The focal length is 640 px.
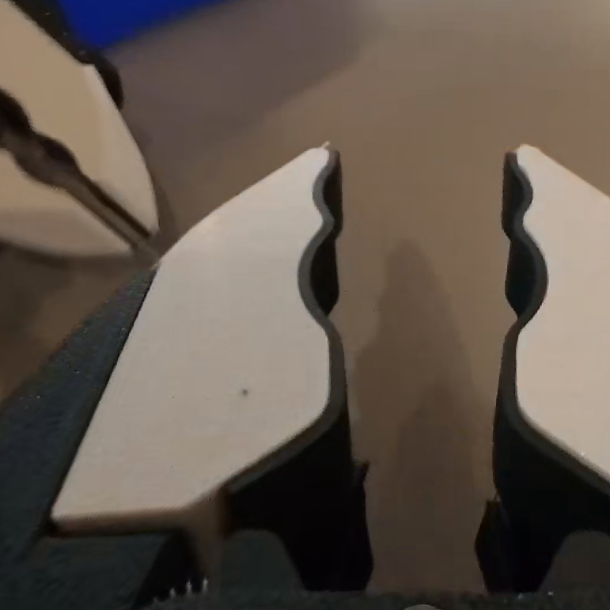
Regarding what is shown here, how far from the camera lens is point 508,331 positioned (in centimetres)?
22.1

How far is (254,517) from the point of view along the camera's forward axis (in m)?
0.07

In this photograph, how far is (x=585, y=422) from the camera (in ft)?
0.22

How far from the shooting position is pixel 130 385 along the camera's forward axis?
0.08m
